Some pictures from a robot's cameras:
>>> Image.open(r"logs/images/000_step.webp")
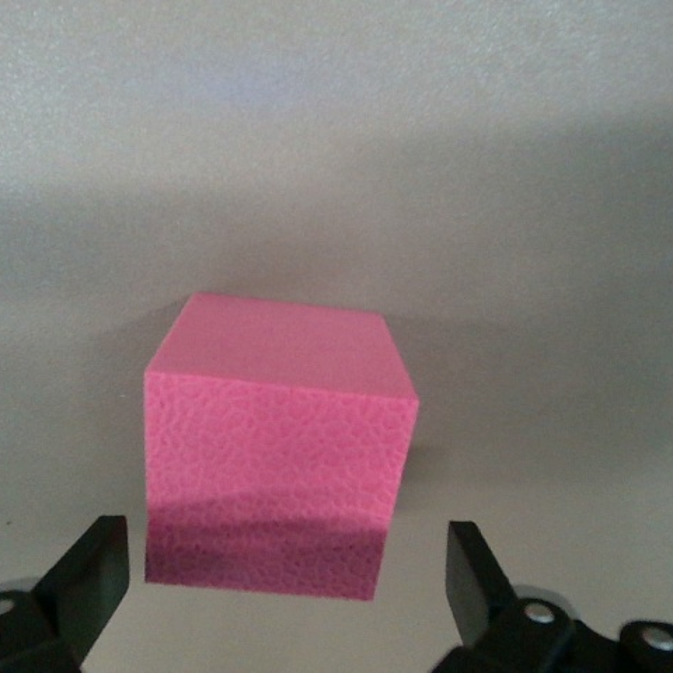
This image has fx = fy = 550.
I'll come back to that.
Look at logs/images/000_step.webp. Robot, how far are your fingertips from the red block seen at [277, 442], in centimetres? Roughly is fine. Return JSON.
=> {"value_cm": 6}
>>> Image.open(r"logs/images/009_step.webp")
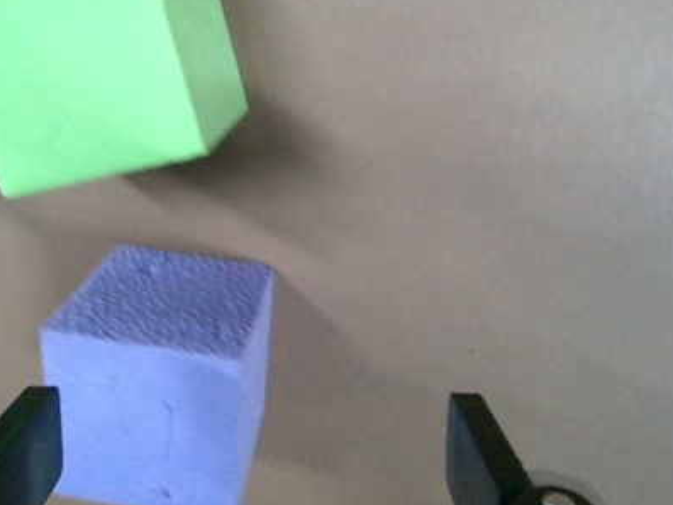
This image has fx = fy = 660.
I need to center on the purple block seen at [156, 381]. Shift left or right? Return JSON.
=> {"value": "left"}
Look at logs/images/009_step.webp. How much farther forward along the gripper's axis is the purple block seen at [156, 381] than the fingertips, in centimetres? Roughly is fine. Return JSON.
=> {"value_cm": 3}
